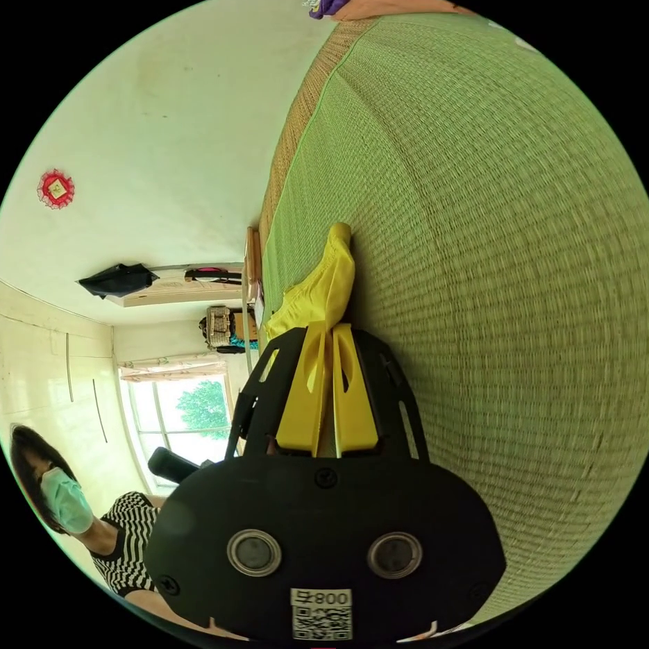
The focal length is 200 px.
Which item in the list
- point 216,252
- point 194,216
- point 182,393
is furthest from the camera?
point 182,393

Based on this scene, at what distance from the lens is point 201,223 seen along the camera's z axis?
1.055 meters

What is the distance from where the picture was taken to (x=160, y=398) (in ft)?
10.544

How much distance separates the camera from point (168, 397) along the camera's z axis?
3278 mm

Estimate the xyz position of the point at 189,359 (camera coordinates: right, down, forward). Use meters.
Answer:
(-2.637, 0.675, 3.313)

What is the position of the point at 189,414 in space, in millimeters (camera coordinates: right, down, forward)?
(-2914, 1898, 3421)

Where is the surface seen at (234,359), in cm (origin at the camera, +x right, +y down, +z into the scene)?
(-183.8, 70.1, 377.1)

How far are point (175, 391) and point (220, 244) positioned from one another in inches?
144.11

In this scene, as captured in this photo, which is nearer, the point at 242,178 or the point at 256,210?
the point at 242,178

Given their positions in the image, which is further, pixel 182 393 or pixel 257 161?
pixel 182 393

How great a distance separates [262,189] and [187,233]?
652 millimetres

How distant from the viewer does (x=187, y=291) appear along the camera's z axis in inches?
92.84

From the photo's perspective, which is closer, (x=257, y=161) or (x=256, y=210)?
(x=257, y=161)

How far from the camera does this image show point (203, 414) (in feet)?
11.567

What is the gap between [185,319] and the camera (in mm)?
3362

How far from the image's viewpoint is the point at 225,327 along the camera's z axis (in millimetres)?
2949

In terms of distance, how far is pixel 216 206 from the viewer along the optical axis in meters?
0.940

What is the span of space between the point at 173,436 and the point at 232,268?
4178 mm

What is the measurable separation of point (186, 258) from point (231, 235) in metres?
0.544

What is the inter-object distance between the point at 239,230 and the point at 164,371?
3594 millimetres

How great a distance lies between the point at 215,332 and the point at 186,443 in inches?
114.34

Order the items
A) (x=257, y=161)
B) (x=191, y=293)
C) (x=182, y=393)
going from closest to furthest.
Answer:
(x=257, y=161) → (x=191, y=293) → (x=182, y=393)

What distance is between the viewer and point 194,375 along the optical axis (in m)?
3.340
